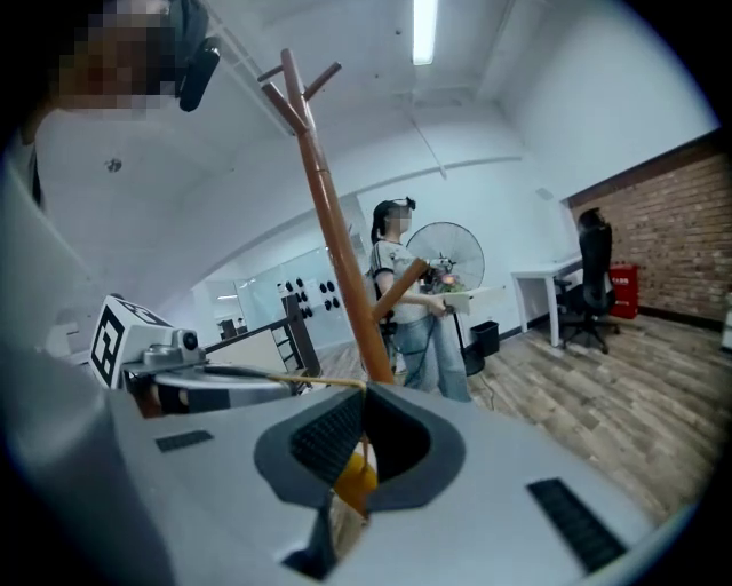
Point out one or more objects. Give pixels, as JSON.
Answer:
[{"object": "thin tan loop cord", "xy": [286, 378]}, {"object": "yellow knob", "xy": [355, 482]}]

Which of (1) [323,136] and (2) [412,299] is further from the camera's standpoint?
(1) [323,136]

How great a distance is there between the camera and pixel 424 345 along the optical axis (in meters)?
0.894

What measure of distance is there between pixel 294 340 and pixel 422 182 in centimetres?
233.7

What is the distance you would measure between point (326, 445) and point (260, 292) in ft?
16.132

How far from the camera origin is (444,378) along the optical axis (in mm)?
1008

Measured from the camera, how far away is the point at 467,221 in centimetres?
165.4

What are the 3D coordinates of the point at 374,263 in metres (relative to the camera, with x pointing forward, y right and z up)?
(0.916, 0.043, 0.155)

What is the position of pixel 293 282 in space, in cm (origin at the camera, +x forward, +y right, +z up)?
(399.1, -176.9, 25.6)

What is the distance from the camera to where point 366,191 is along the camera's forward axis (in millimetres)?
1784

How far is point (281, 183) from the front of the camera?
1.859 metres

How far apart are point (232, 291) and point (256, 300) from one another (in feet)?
2.194

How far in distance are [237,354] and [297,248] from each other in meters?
3.243

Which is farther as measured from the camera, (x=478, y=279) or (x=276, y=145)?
(x=276, y=145)

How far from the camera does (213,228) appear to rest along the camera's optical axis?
2.075 m

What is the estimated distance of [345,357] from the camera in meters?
2.973

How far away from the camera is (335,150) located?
1.736m

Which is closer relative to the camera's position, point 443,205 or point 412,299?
point 412,299
